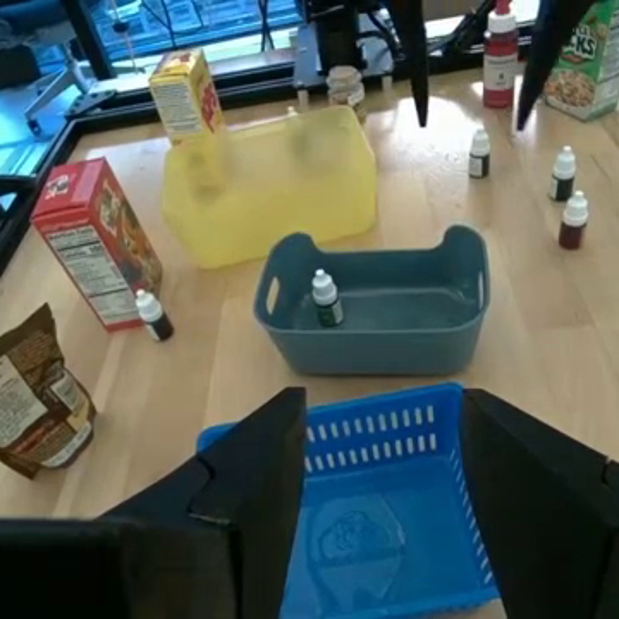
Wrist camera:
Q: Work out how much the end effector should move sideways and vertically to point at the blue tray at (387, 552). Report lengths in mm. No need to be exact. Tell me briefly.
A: 21mm to the right and 174mm down, then it's aligned.
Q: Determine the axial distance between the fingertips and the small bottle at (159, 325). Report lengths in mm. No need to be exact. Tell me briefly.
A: About 317mm, forward only.
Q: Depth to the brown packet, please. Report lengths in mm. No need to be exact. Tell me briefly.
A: About 338mm from the camera.
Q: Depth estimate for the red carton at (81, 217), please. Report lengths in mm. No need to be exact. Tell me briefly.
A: Roughly 390mm.
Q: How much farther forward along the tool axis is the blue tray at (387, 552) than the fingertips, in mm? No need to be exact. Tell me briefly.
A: 148mm along the approach axis.
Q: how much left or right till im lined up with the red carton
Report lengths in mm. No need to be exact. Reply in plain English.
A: 186mm to the left to line up with the red carton.
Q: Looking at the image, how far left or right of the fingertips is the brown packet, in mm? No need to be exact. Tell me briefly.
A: Around 207mm to the left.
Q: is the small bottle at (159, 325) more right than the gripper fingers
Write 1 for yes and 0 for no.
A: 0
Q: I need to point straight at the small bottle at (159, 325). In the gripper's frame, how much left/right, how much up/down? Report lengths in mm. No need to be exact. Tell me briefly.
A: Move 148mm to the left and 104mm down.
